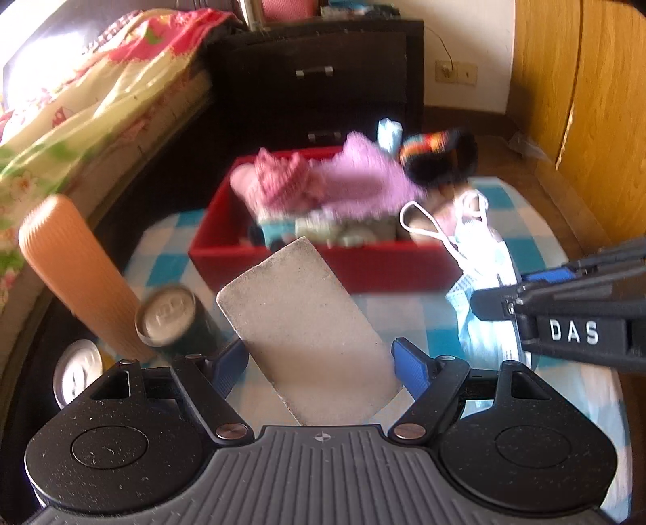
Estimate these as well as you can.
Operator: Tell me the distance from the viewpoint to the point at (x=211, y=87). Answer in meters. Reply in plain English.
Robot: In camera coordinates, the point at (x=211, y=87) has a depth of 0.660 m.
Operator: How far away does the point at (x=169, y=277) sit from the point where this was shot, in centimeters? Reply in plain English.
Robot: The depth of the point at (x=169, y=277) is 34.8 cm.
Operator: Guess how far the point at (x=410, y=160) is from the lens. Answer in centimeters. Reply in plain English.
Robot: The camera sees the point at (x=410, y=160) at a depth of 22.4 cm.
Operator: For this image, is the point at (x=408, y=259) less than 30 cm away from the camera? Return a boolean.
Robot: True
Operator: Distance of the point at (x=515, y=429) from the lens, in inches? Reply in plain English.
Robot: The point at (x=515, y=429) appears at a camera distance of 2.1 in.
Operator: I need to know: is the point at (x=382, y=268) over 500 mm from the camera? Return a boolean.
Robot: False
